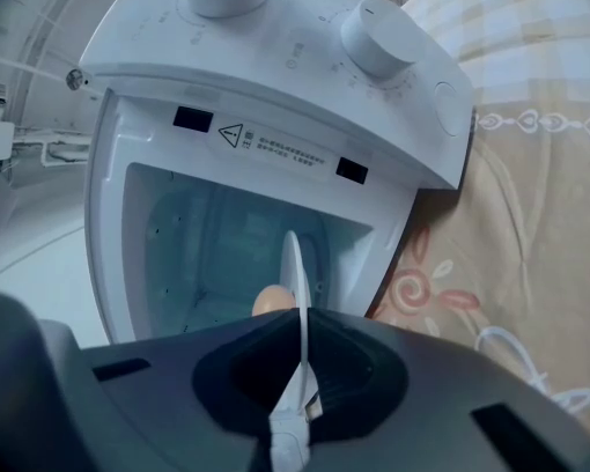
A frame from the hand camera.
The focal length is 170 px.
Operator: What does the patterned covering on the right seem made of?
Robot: It seems to be made of fabric.
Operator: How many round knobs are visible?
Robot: Two knobs
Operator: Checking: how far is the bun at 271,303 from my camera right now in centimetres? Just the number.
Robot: 14.2
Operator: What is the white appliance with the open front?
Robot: It looks like a microwave oven.
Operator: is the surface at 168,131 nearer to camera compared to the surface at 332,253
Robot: Yes
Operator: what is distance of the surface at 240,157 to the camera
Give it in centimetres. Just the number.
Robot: 9.0
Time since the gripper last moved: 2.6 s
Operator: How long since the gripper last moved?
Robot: The gripper last moved 2.6 s ago.
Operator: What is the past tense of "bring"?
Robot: The past tense of "bring" is "brought".
